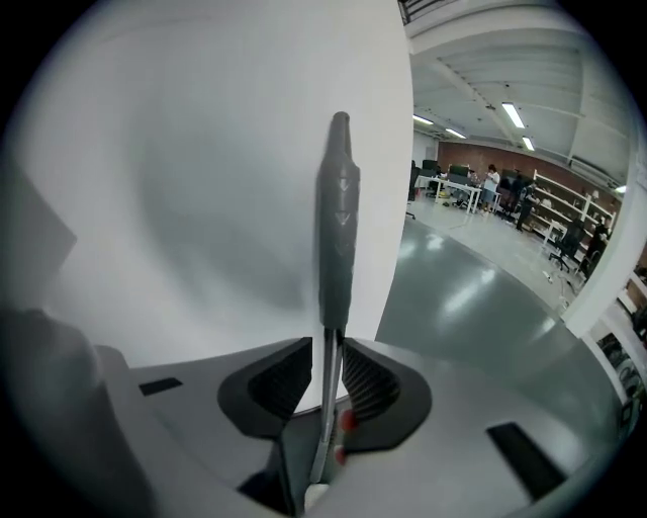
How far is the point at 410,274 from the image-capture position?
1.208m

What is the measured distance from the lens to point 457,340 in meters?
0.670

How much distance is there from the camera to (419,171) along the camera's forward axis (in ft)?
8.540

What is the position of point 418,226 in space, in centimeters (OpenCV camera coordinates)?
(143.1, -53.6, 210.6)

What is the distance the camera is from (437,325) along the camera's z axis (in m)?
0.780

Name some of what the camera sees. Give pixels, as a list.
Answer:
- white wall [182,202]

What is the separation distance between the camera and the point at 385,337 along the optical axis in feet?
2.545

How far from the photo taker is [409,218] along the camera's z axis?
2.973 metres

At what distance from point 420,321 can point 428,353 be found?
216 mm

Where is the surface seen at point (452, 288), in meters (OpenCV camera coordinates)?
(1.030, 0.226, 1.013)

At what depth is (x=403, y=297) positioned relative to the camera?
3.282 feet

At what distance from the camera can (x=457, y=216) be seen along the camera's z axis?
327.4 cm

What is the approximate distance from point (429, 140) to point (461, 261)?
7497mm

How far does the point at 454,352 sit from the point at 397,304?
46.3cm

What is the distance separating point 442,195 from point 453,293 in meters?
5.302
